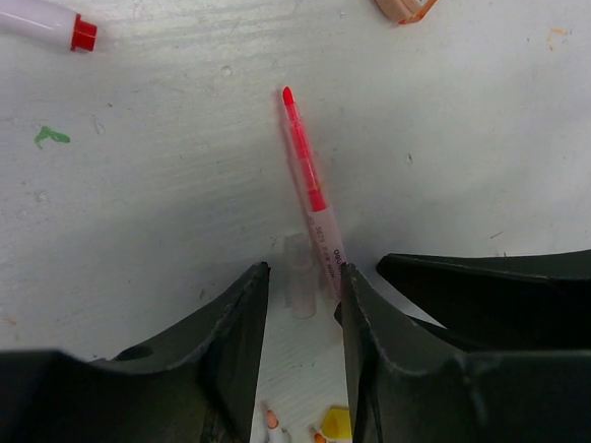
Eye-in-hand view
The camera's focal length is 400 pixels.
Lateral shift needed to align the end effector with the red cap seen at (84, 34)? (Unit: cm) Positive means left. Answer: +5.5
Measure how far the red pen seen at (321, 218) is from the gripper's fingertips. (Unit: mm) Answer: 20
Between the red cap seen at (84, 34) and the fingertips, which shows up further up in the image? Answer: the red cap seen at (84, 34)
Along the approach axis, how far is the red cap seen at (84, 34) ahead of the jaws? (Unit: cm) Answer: 1.9
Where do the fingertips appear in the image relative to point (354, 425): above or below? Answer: above
